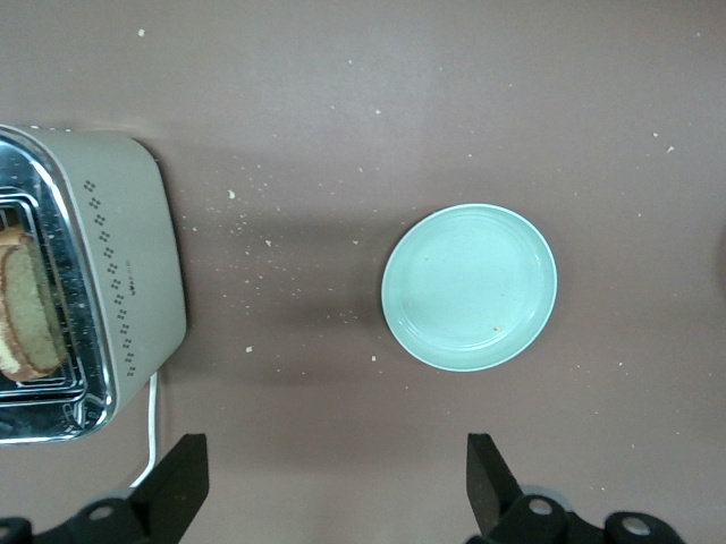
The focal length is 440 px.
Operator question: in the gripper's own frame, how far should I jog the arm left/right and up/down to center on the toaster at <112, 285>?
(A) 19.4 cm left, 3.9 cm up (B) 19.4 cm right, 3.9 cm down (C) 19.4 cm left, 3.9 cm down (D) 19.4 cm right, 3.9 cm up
A
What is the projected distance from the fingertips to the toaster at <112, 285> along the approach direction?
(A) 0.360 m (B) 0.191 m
B
